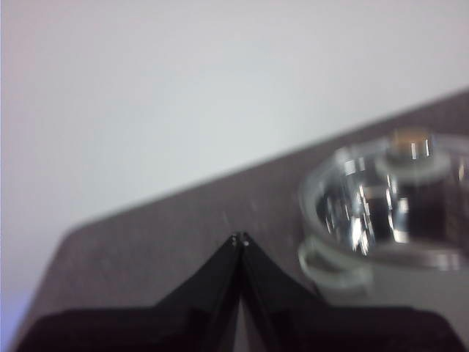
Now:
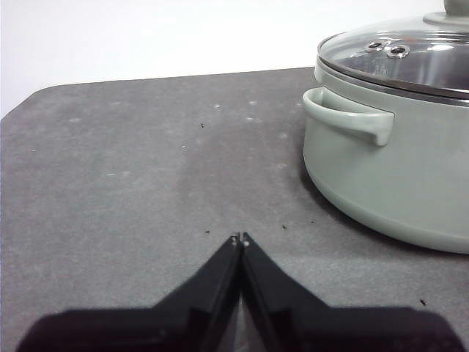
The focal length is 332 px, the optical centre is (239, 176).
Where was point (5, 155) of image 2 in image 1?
hidden
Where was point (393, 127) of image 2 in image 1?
[370, 275]
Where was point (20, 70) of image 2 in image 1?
[45, 220]
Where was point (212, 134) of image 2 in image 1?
hidden
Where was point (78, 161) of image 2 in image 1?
hidden
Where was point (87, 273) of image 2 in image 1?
out of view
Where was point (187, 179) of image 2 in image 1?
hidden
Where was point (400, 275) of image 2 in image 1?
out of view
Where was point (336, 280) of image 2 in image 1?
out of view
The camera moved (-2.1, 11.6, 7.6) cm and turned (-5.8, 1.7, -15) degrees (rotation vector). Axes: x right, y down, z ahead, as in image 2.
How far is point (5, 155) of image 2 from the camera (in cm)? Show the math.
Match in image 1: hidden, so can't triangulate
Estimated depth ≈ 44.5 cm
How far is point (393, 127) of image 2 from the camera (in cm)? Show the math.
Match in image 1: (370, 275)
Lens distortion: small
Without the rotation = (370, 275) rotated by (5.8, -1.7, 15) degrees = (331, 267)
Disparity in y = 267 - 127 = 140 px
Pixels from centre = 267 - 176 = 91 px
Depth = (focal length · move down - pixels from centre · move ahead) / disparity = (332 · 11.6 - 91 · 7.6) / 140 = (3851.2 - 691.6) / 140 = 3159.6 / 140 = 22.6 cm
